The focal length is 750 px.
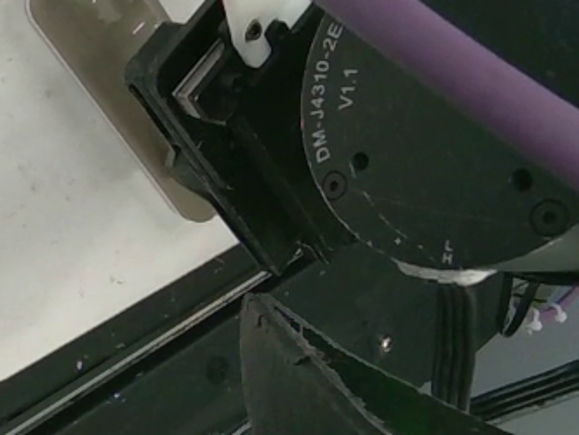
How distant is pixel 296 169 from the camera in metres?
0.23

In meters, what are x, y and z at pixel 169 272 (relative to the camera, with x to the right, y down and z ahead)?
(-0.058, 0.027, 0.362)

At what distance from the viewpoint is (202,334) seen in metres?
0.39

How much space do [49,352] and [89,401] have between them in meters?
0.04

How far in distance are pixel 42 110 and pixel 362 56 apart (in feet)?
0.68

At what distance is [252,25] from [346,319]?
284 millimetres

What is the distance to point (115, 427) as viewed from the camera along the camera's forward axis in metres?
0.35

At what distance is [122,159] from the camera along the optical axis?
1.091 feet

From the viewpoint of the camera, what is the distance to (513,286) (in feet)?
1.91

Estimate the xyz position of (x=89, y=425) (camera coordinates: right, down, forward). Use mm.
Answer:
(-93, 98, 341)

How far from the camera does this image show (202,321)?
0.39 metres

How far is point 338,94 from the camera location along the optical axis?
0.13 metres

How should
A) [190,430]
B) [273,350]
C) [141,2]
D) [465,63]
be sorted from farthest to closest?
[190,430]
[141,2]
[273,350]
[465,63]

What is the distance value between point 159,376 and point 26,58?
0.17m

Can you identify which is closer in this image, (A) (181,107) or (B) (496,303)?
(A) (181,107)

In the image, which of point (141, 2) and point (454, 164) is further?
point (141, 2)

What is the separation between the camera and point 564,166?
9.7cm

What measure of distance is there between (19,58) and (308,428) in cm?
23.6

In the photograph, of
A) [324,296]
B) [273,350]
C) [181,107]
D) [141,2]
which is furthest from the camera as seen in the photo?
[324,296]

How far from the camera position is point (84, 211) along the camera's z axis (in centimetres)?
32.1

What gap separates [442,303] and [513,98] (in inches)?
17.43

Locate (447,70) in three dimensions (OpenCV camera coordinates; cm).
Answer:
(1.8, -1.8, 9.8)

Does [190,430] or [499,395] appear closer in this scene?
[190,430]
